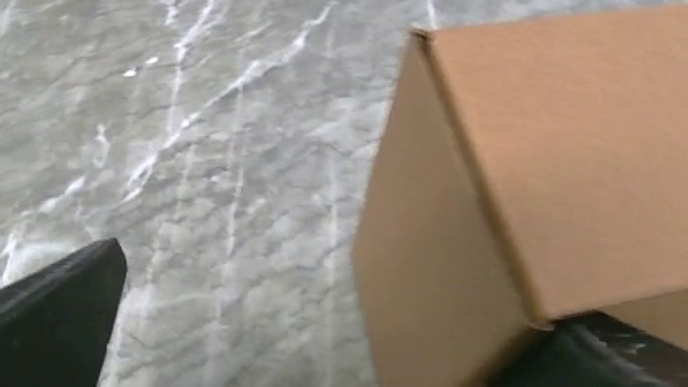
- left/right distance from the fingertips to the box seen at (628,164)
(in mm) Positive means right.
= +59
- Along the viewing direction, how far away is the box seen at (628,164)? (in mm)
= 108
